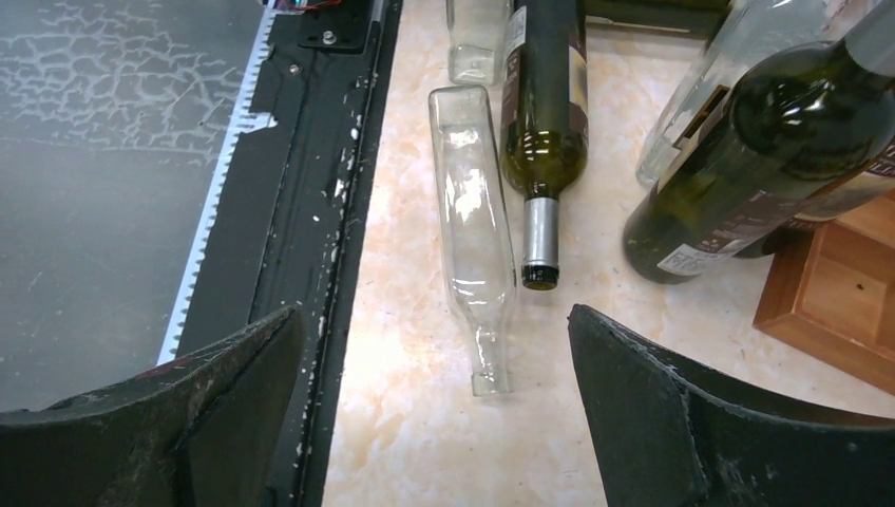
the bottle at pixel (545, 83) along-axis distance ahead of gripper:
10.5 in.
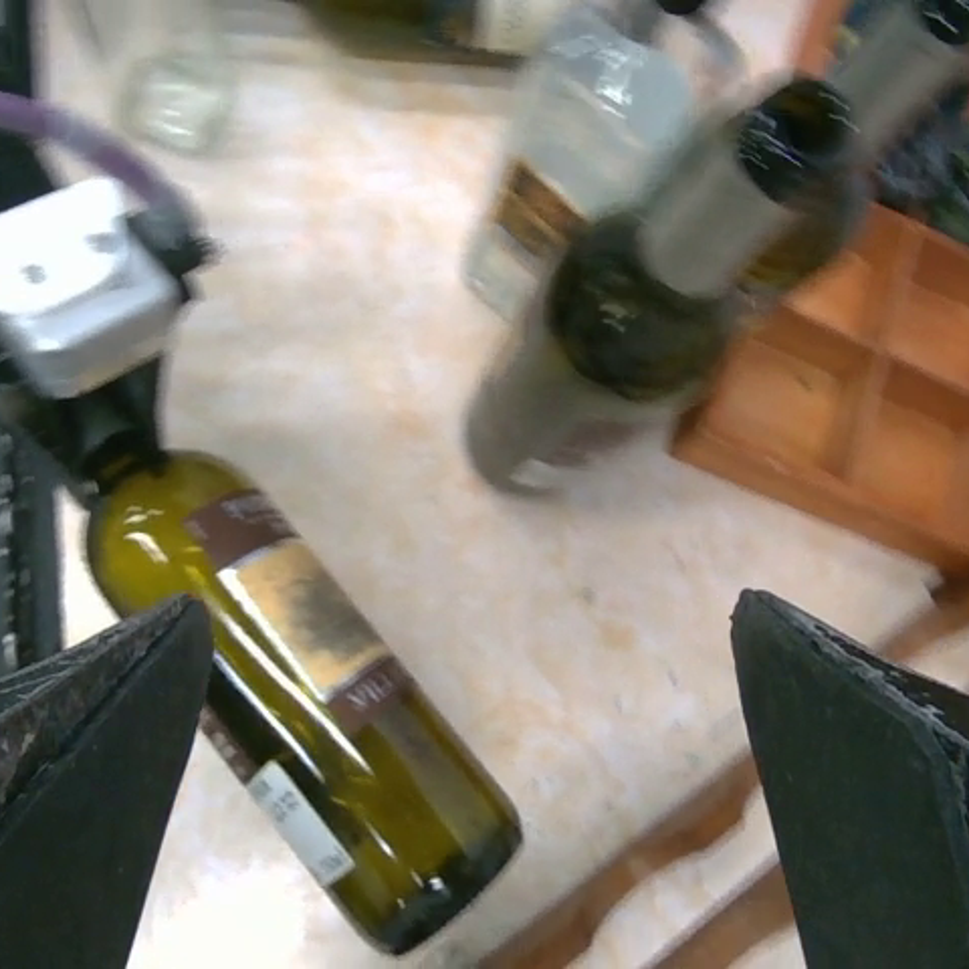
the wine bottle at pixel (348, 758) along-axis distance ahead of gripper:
1.7 in.
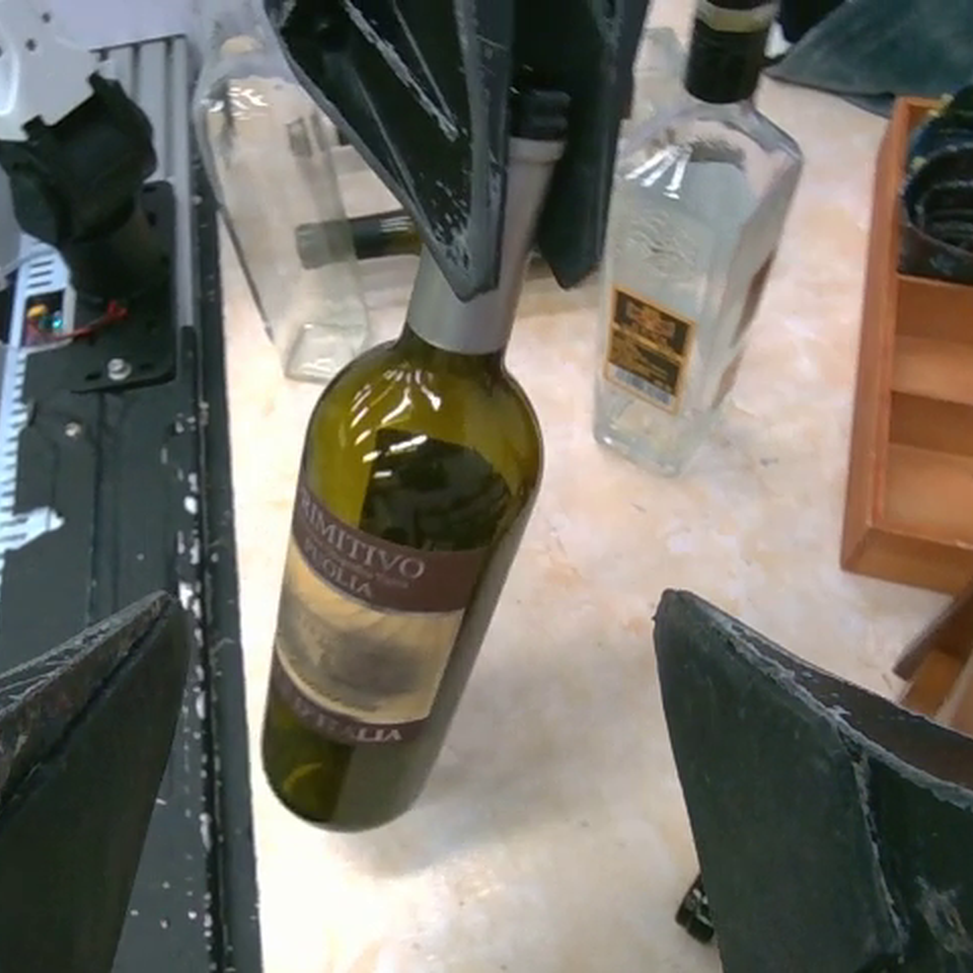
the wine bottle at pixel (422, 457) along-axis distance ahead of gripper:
3.3 in.
